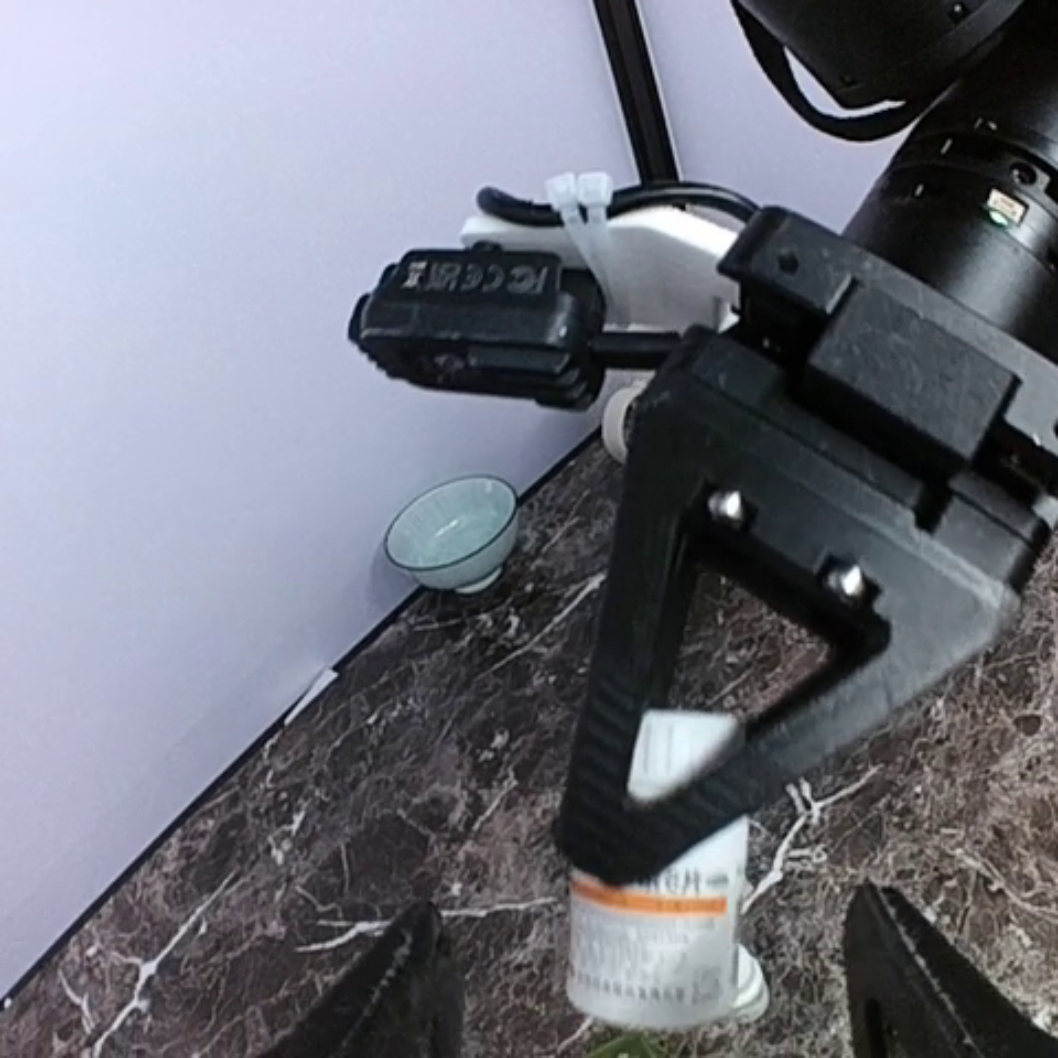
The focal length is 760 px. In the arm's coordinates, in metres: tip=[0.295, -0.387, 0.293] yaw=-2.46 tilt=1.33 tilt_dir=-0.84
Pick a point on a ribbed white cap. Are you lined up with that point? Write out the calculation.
Ribbed white cap: at (679, 743)
Where the gripper would land if lowered straight down: (694, 992)
Gap right in the picture ≈ 0.005 m
Gap up in the picture ≈ 0.031 m
Picture right, in the arm's axes = (cos(yaw), sin(yaw)) = (cos(-2.46), sin(-2.46)) = (-0.777, -0.630)
Picture up, in the arm's axes = (-sin(yaw), cos(yaw)) = (0.630, -0.777)
Move = gap right * picture right + gap up * picture up = 0.005 * (-0.777, -0.630) + 0.031 * (0.630, -0.777) = (0.016, -0.027) m
Target = tip + move = (0.295, -0.387) + (0.016, -0.027) = (0.311, -0.414) m
Distance to move = sqrt(0.016^2 + (-0.027)^2) = 0.031 m
Lined up (within 0.02 m)? 0.031 >= 0.02, so no
